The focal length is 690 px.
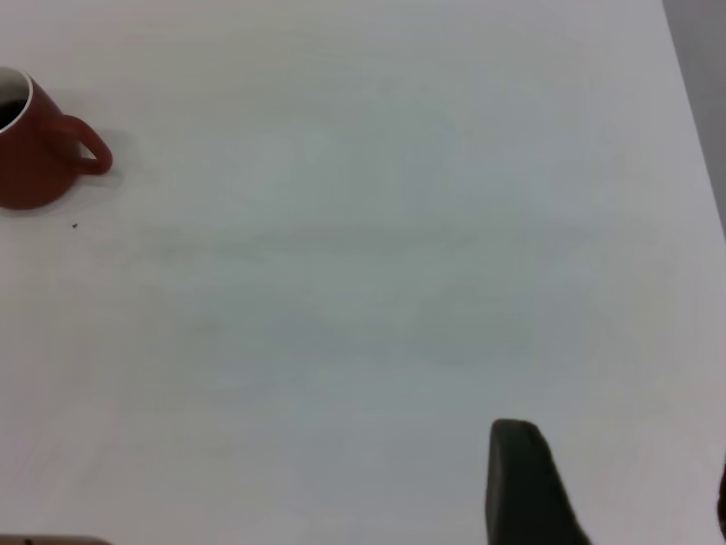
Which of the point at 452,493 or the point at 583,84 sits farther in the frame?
the point at 583,84

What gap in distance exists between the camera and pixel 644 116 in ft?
1.798

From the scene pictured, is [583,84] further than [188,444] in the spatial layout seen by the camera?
Yes

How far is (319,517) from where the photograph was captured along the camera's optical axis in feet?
1.334

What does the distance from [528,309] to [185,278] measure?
238 mm

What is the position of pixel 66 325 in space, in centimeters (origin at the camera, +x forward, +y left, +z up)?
(46.9, 19.6, -3.2)

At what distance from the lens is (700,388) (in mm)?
441

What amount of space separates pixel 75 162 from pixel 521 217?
0.329m

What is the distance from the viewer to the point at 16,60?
1.927ft

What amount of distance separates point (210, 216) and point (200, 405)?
145mm

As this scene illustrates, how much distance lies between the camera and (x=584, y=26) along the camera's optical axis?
1.955ft

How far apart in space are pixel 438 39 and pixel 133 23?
265mm

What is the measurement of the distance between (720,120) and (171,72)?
0.462 metres

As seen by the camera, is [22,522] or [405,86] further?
[405,86]

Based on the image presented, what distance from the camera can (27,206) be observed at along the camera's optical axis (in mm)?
505

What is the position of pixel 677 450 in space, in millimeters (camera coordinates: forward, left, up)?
(423, -195, -104)

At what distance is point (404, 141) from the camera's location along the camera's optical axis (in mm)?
540

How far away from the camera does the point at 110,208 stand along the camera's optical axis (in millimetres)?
514

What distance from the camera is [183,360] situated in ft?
1.495

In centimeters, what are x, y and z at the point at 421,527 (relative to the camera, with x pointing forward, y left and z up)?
(40.3, -3.7, -14.5)

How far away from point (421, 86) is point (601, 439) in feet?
1.009
